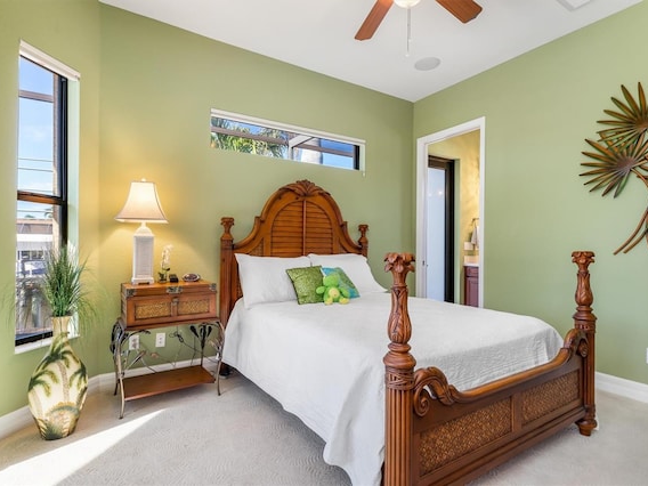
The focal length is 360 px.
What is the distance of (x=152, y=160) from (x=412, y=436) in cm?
289

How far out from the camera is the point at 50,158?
2663mm

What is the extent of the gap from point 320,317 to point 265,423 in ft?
2.55

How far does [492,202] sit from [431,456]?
2.99 meters

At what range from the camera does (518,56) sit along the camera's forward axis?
3619 mm

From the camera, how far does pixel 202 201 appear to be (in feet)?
11.0

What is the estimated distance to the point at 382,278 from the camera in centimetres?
449

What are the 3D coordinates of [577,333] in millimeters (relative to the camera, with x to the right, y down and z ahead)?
(1558, 557, 2227)

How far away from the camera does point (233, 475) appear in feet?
6.11

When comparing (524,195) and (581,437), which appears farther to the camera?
(524,195)

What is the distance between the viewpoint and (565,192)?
3.28 m

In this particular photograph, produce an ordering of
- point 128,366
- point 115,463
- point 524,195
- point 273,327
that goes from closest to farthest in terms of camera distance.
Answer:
point 115,463 → point 273,327 → point 128,366 → point 524,195

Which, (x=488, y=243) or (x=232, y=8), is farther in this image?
(x=488, y=243)

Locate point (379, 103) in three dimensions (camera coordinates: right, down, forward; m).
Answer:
(0.69, -1.74, 4.53)

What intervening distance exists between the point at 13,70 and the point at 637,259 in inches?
179

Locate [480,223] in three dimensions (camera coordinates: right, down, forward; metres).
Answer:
(1.73, -0.22, 3.99)

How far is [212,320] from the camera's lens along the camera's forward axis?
2.85 metres

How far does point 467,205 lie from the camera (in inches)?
219

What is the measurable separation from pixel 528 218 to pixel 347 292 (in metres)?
1.98

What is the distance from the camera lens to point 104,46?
2.95 metres

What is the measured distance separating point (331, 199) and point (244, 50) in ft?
5.63

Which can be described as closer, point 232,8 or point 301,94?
point 232,8

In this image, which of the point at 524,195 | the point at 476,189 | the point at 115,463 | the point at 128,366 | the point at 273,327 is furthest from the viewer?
the point at 476,189
